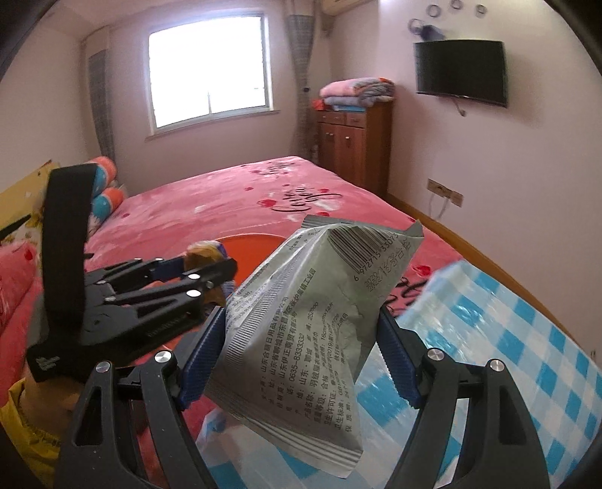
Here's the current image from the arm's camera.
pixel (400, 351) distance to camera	76 millimetres
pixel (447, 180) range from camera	1413 millimetres
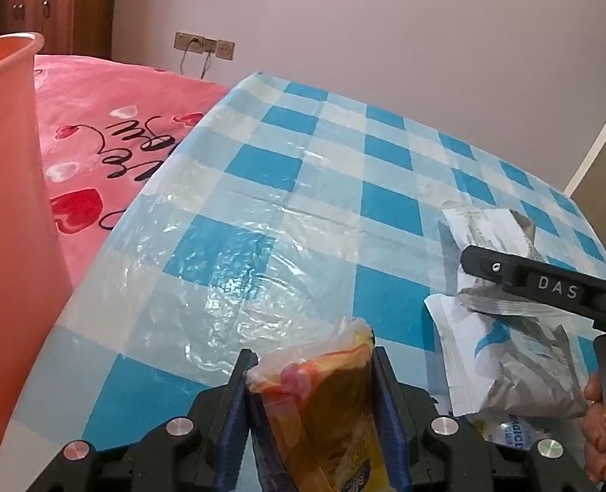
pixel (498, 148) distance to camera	1384 millimetres
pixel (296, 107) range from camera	412 millimetres
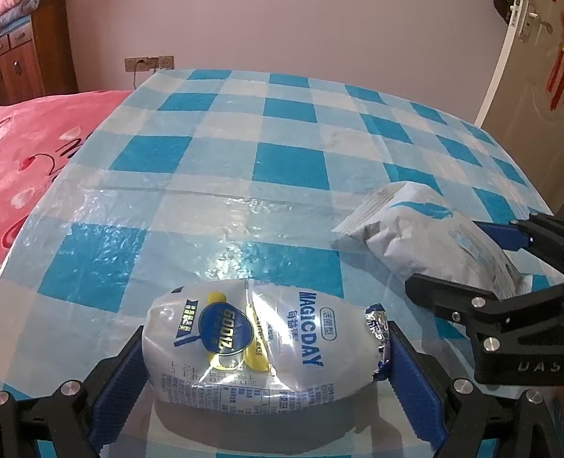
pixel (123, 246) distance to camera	146 millimetres
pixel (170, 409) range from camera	95 millimetres
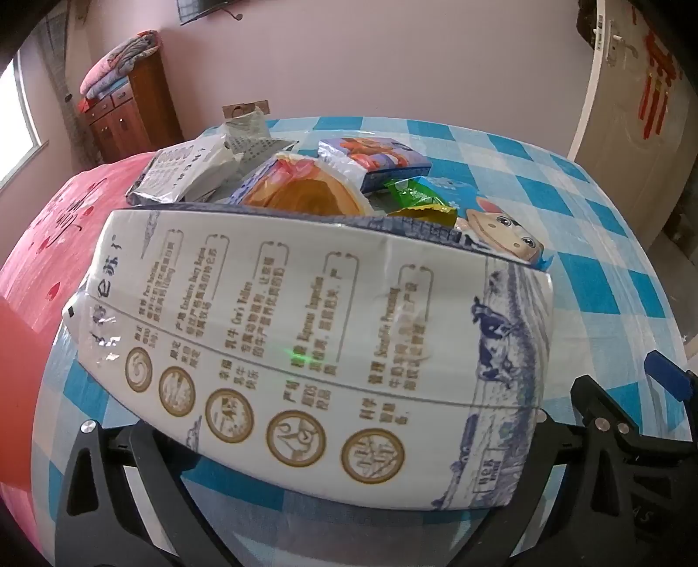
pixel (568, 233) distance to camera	172 millimetres
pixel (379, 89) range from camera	1039 millimetres
